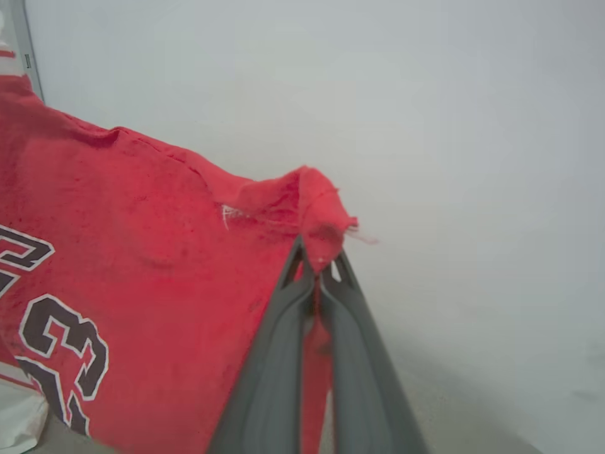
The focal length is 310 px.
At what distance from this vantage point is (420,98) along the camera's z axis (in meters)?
0.428

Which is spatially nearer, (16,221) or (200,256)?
(200,256)

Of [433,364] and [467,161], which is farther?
[433,364]

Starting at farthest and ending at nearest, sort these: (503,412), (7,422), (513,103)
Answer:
(503,412) > (513,103) > (7,422)

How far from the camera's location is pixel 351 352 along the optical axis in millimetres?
64

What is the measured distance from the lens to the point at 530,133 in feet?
1.241

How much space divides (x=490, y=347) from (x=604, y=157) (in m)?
0.337

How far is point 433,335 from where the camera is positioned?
0.558 meters

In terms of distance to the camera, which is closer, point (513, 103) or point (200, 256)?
point (200, 256)

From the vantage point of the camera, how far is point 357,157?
0.507 metres

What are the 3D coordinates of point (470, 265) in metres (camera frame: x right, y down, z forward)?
(0.267, 0.062, 0.480)

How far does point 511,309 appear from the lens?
47.3 centimetres

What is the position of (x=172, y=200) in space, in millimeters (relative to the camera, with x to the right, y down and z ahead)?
(-78, -16, 187)

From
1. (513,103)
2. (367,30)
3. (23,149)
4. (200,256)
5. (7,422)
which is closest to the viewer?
(200,256)

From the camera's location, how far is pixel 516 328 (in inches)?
18.89

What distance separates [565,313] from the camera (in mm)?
435

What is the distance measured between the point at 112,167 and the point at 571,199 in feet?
1.664

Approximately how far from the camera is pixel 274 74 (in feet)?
1.731

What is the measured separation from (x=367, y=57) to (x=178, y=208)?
389mm

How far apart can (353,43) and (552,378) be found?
618mm

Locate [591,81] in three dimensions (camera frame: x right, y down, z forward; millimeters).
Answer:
(334, -168, 329)

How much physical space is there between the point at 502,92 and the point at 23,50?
3.818 ft

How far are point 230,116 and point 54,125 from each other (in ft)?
1.404
